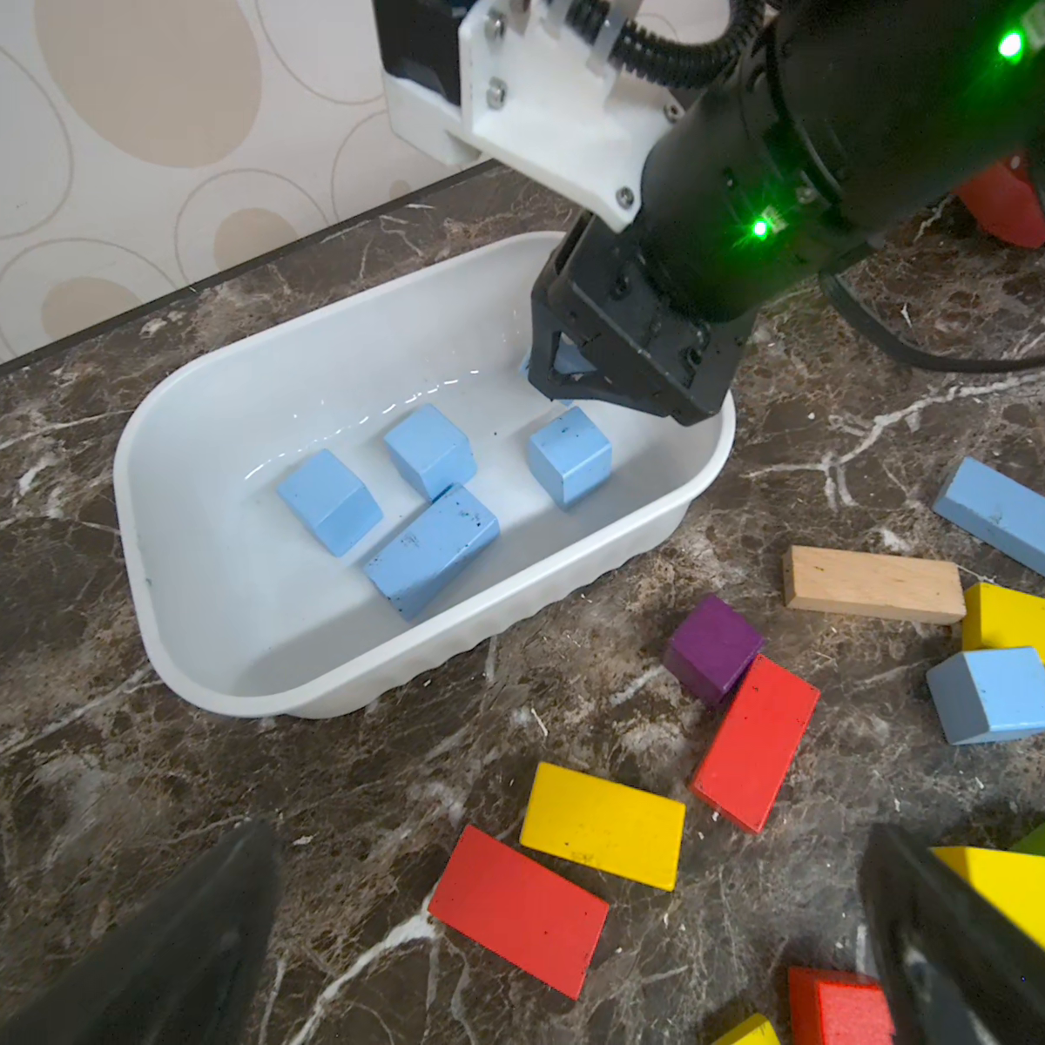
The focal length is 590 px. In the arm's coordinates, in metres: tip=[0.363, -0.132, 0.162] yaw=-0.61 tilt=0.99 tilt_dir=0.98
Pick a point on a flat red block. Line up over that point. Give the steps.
Flat red block: at (519, 908)
Spot straight below the gripper: (583, 867)
Error right in the picture ~ -0.023 m
Error up in the picture ~ -0.012 m
Picture right, in the arm's axes = (cos(yaw), sin(yaw)) = (cos(-0.61), sin(-0.61)) = (0.820, -0.573)
Picture up, in the arm's axes = (-sin(yaw), cos(yaw)) = (0.573, 0.820)
Move = error right * picture right + error up * picture up = -0.023 * (0.820, -0.573) + (-0.012) * (0.573, 0.820) = (-0.026, 0.003) m
Goal = tip + move = (0.363, -0.132) + (-0.026, 0.003) = (0.337, -0.129) m
Distance to move = sqrt((-0.026)**2 + 0.003**2) = 0.026 m
Lined up before moving (within 0.02 m)? 0.026 >= 0.02, so no
